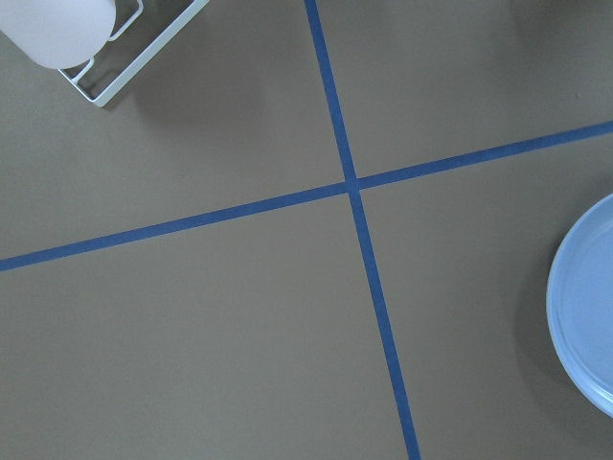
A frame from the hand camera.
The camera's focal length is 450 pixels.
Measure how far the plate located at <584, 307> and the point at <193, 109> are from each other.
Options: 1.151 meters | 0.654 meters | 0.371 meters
0.371 meters
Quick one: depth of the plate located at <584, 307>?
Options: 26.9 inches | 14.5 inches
14.5 inches
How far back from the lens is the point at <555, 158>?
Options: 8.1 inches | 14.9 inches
14.9 inches
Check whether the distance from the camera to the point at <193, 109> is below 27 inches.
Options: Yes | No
Yes
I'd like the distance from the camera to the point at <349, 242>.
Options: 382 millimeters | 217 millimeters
382 millimeters
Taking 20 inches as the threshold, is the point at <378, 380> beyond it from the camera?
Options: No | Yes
No
